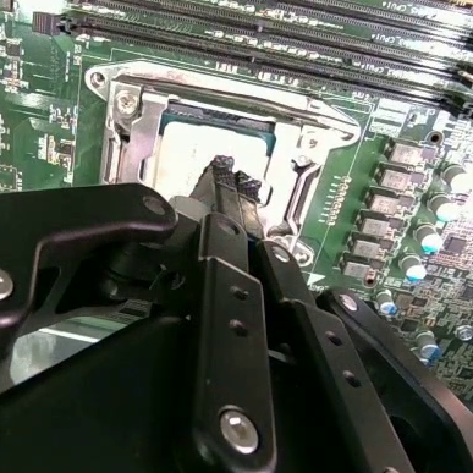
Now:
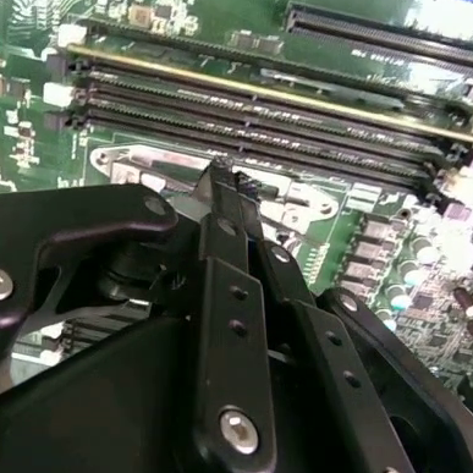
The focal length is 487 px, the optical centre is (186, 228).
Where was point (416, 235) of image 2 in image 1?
[448, 163]
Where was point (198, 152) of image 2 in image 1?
[205, 68]
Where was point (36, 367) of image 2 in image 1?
hidden
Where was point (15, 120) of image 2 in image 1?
[2, 36]
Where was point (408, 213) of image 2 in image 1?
[439, 136]
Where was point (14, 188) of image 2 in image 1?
[0, 121]
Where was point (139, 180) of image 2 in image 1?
[140, 100]
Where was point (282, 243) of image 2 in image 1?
[299, 175]
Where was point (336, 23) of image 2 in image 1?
out of view
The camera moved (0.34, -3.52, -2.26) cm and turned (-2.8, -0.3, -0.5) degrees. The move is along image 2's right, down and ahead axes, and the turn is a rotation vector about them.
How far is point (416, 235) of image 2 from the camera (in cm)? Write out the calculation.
Match in image 1: (448, 163)
Lens distortion: small
Corrected for the turn = (448, 163) rotated by (2.8, 0.3, 0.5) degrees = (454, 141)
Parallax in y = 141 − 235 = -94 px
Pixels from centre = 141 − 228 = -87 px
Depth = (focal length × move down − pixels from centre × move ahead) ÷ parallax = (487 × (-3.52) − (-87) × (-2.26)) ÷ (-94) = (-1714.24 − 196.62) ÷ (-94) = -1910.86 ÷ (-94) = 20.3 cm
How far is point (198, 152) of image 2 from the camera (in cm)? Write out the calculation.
Match in image 1: (205, 68)
Lens distortion: small
Corrected for the turn = (205, 68) rotated by (2.8, 0.3, 0.5) degrees = (209, 41)
Parallax in y = 41 − 152 = -111 px
Pixels from centre = 41 − 228 = -187 px
Depth = (focal length × move down − pixels from centre × move ahead) ÷ parallax = (487 × (-3.52) − (-187) × (-2.26)) ÷ (-111) = (-1714.24 − 422.62) ÷ (-111) = -2136.86 ÷ (-111) = 19.3 cm
